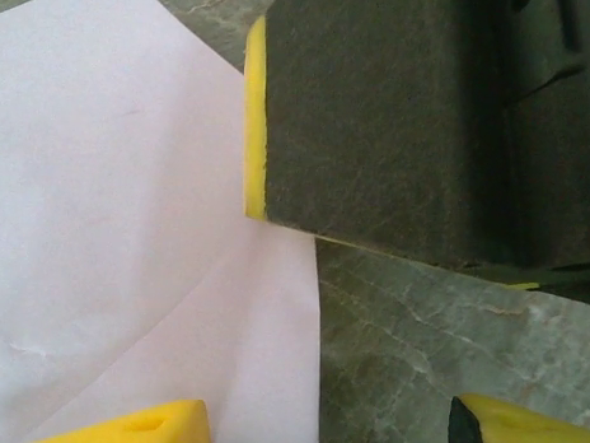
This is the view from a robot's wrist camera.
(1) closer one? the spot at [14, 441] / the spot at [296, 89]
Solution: The spot at [296, 89].
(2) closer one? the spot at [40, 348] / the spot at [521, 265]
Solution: The spot at [521, 265].
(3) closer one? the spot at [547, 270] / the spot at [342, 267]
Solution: The spot at [547, 270].
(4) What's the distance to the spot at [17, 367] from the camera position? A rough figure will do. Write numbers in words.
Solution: Twelve centimetres.
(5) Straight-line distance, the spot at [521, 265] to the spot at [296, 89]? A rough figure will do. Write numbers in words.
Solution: Four centimetres.
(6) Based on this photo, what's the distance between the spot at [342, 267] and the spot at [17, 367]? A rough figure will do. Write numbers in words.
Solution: Eight centimetres.
